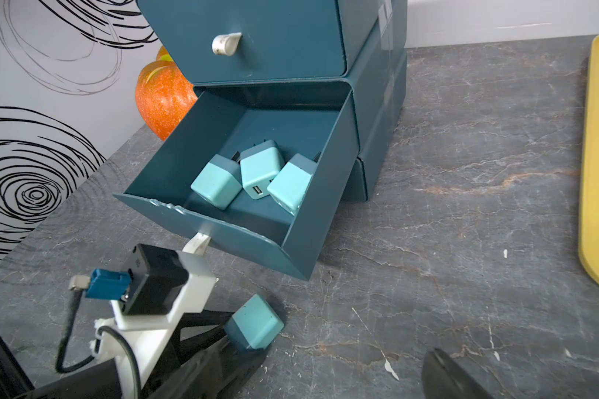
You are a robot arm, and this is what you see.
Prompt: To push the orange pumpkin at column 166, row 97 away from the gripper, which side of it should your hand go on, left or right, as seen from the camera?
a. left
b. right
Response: b

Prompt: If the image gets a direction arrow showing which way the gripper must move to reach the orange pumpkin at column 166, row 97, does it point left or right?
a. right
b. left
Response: b

